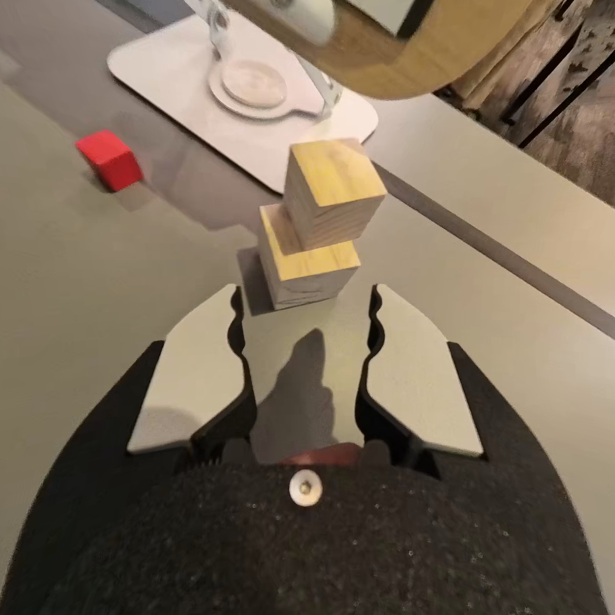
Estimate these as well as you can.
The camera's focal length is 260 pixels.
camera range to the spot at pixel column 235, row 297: 11.3 centimetres
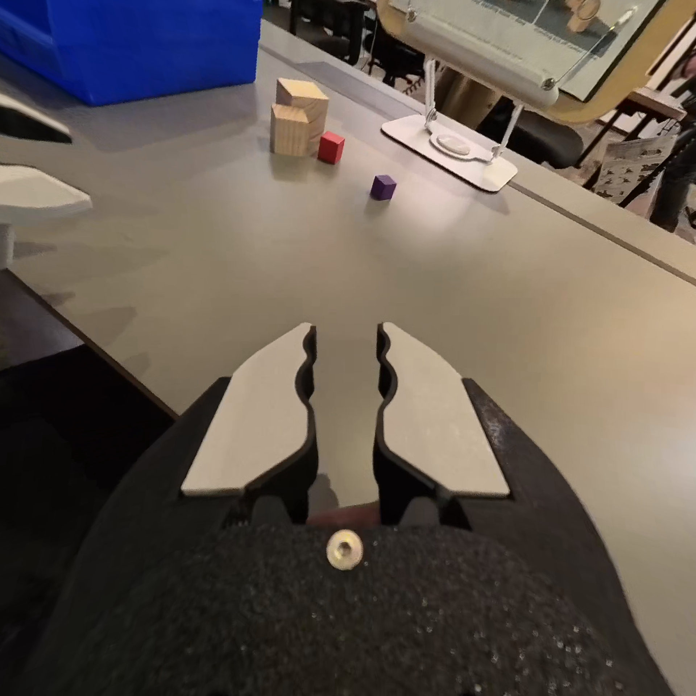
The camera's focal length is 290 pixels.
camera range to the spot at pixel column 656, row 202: 166.7 centimetres
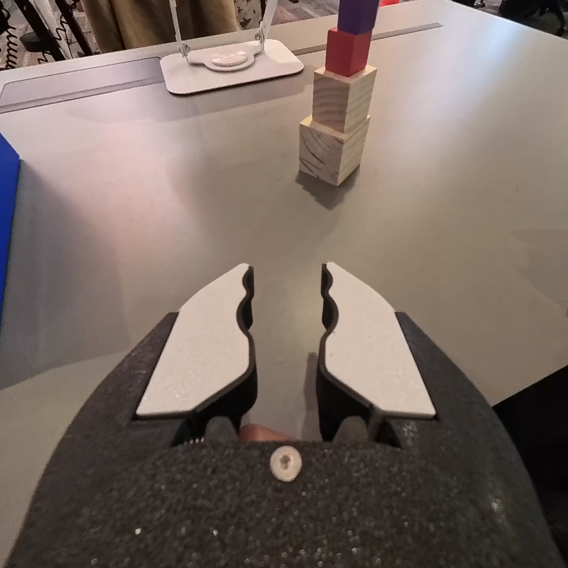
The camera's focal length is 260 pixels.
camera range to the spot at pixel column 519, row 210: 24.1 centimetres
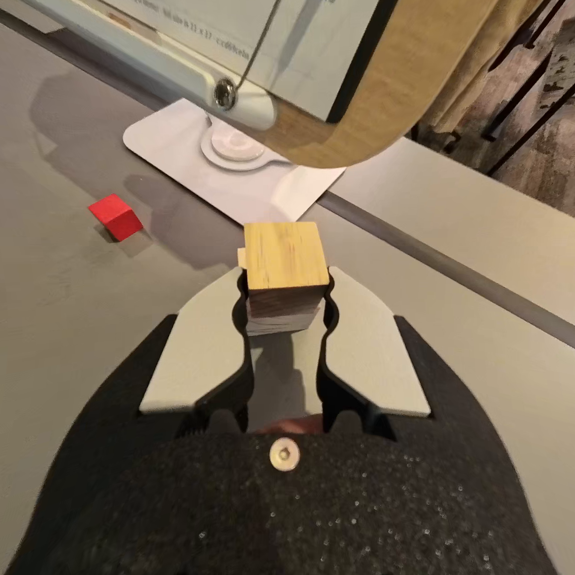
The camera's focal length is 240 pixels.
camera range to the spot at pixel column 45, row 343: 17.7 centimetres
